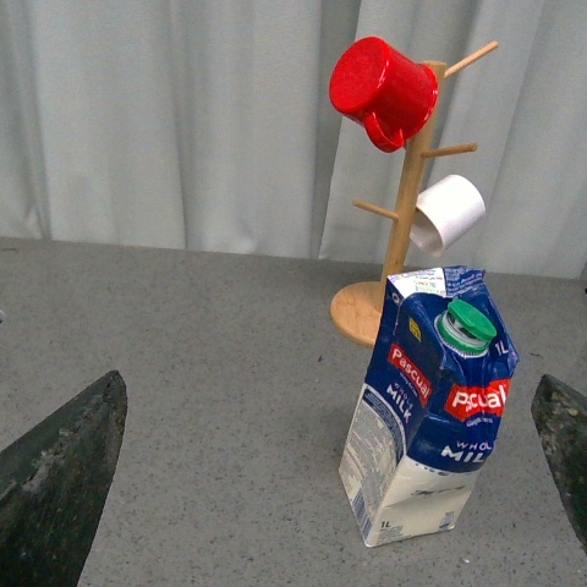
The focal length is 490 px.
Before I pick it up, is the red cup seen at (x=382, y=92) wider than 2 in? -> Yes.
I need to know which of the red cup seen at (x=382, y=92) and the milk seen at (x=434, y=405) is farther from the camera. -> The red cup.
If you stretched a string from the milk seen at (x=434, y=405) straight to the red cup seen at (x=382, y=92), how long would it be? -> 10.2 in.
